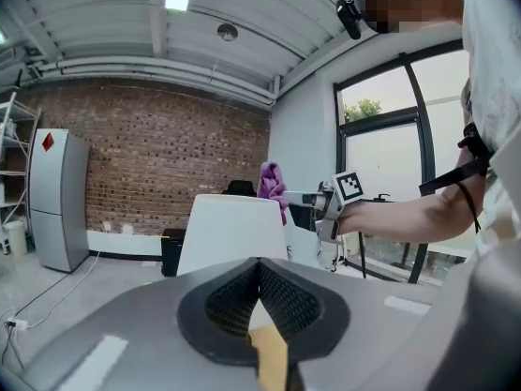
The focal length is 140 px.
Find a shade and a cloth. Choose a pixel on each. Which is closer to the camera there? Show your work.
Shade: at (233, 234), depth ≈ 17.9 cm
Cloth: at (271, 184), depth ≈ 28.4 cm
Comparison: 17.9 < 28.4
Closer: shade
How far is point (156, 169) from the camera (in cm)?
161.3
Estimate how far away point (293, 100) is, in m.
1.87
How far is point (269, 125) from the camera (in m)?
2.36
